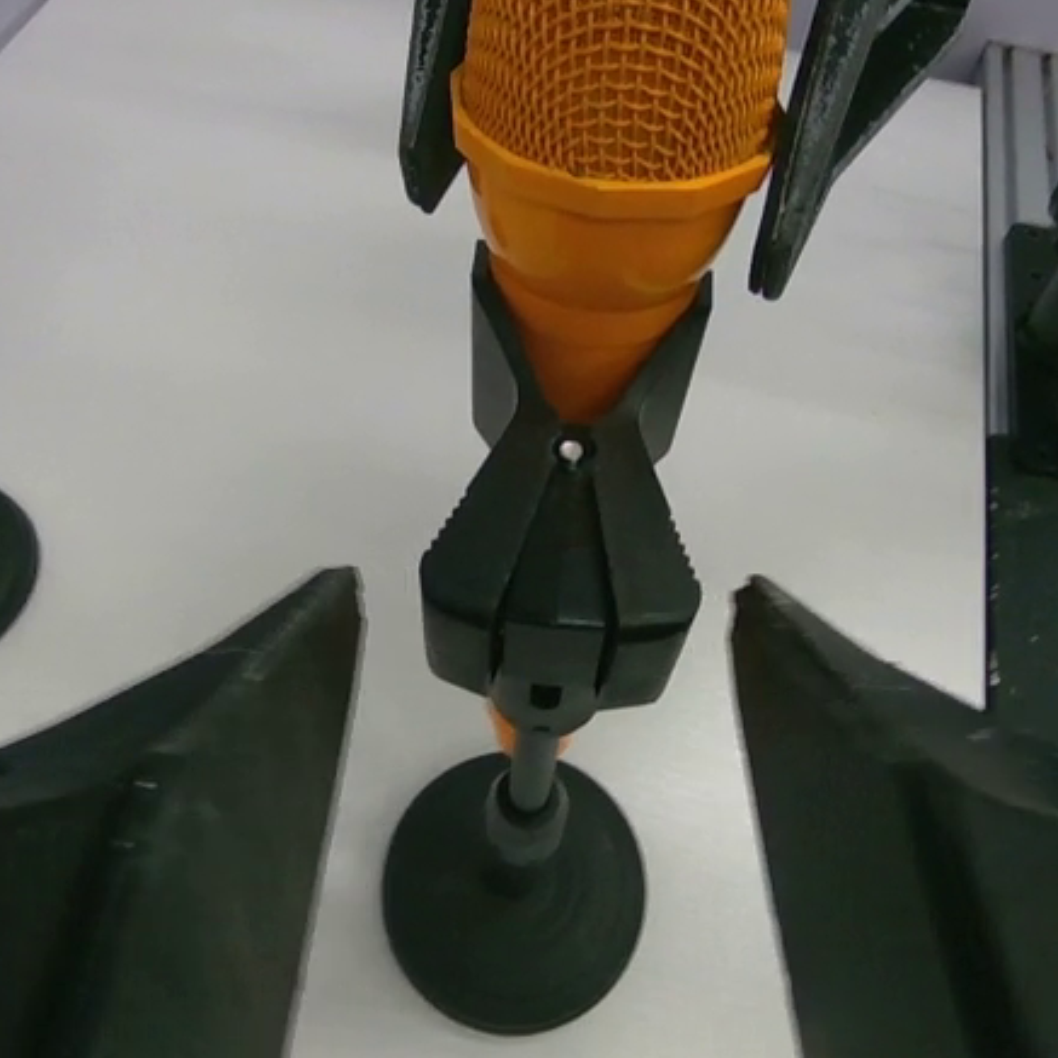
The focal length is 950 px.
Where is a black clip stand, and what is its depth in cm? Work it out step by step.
Location: (560, 587)
Edge pixels: (427, 630), (671, 667)
Size in the image = sqrt((671 - 427)**2 + (667 - 630)**2) = 247 px
Actual size ~ 3.4 cm
Depth = focal length * actual size / size in the image = 950 * 3.4 / 247 = 13.1 cm
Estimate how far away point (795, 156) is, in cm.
12.8
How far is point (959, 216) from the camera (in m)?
0.632
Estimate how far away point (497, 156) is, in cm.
12.5
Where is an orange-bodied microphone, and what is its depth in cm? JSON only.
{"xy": [613, 88], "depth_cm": 11.6}
